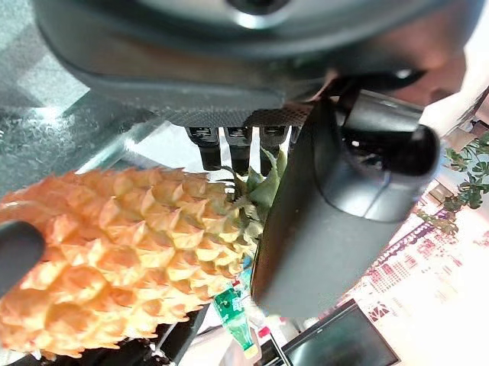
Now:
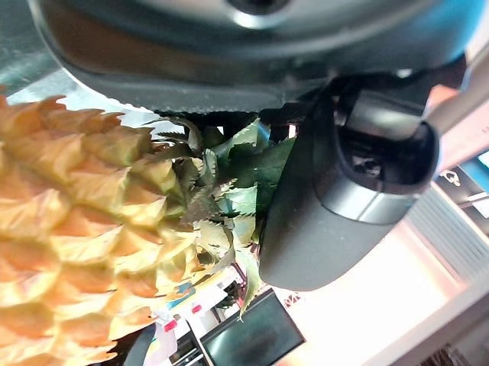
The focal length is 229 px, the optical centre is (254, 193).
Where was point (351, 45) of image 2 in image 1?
on the gripper
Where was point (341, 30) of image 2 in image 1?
on the gripper
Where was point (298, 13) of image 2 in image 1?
on the gripper
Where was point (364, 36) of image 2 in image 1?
on the gripper
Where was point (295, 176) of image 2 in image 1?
on the gripper
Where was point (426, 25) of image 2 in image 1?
on the gripper
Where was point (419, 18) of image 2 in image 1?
on the gripper
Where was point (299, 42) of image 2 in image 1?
on the gripper
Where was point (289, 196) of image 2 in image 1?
on the gripper
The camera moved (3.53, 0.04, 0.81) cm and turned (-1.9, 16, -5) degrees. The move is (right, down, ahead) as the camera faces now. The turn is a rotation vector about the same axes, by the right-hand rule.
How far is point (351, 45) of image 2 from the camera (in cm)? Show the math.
In image 1: it moves with the camera, so can't triangulate
Estimated depth ≈ 4.3 cm
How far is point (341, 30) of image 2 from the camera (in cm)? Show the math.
In image 1: it moves with the camera, so can't triangulate
Estimated depth ≈ 4.0 cm
